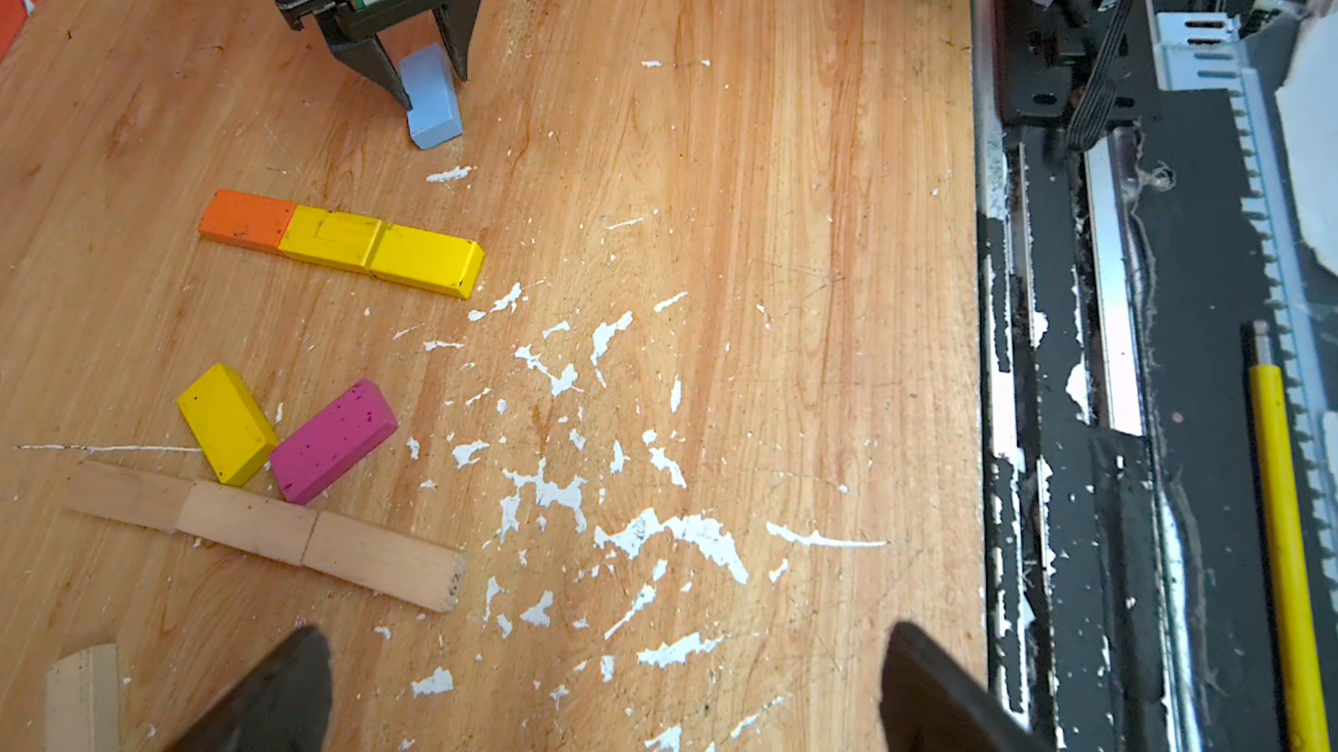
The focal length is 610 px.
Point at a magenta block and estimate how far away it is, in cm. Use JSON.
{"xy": [333, 438], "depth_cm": 31.1}
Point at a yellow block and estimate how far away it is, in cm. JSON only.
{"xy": [227, 424], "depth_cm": 32.5}
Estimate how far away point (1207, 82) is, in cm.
31.4
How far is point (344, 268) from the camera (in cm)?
35.7
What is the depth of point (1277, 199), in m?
0.29
